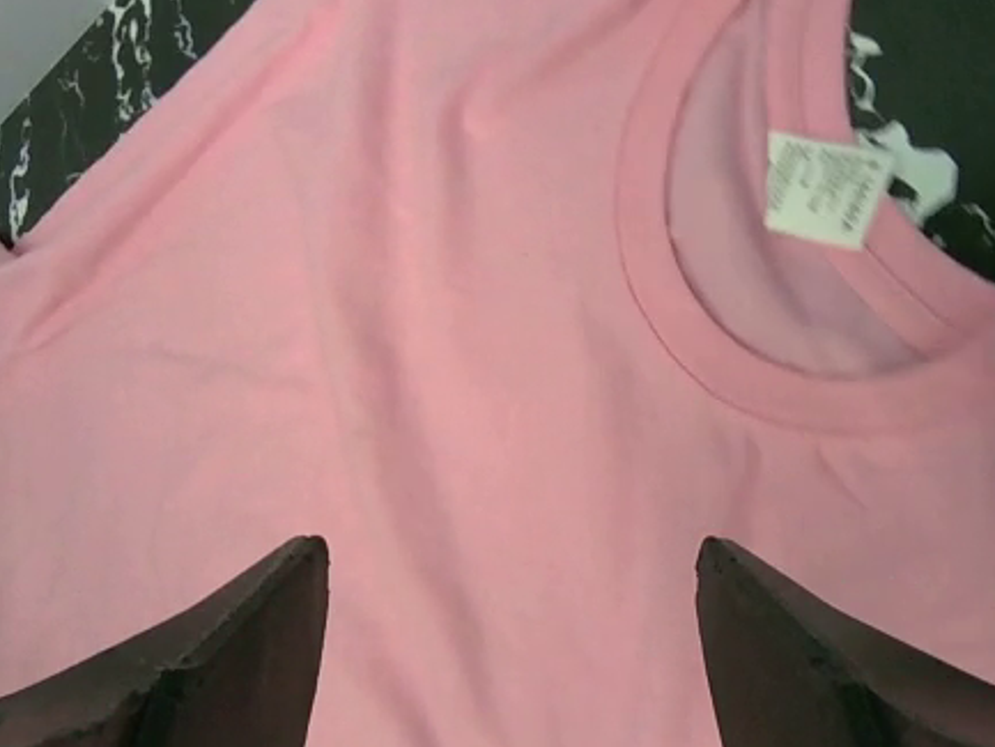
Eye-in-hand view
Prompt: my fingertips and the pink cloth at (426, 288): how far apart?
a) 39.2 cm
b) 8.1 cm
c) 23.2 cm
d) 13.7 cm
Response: c

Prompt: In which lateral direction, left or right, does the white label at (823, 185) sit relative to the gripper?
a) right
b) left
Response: a

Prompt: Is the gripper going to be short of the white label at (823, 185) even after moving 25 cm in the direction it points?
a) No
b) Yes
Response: a

